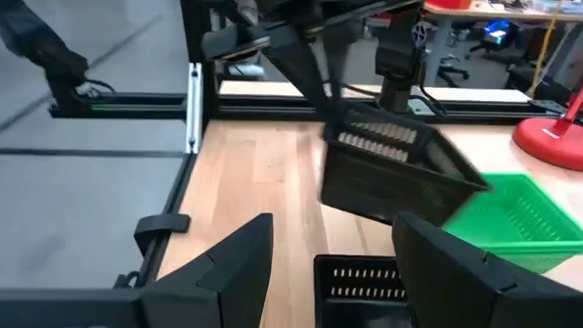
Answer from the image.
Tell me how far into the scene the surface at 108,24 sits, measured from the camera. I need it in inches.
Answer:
142.0 inches
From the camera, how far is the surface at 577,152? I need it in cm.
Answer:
50.2 centimetres
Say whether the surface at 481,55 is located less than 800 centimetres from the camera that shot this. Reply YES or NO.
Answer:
YES
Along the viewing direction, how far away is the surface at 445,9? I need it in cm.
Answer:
202.0 centimetres
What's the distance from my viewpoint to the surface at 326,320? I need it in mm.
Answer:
283 millimetres
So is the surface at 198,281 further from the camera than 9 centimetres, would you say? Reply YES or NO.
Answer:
NO
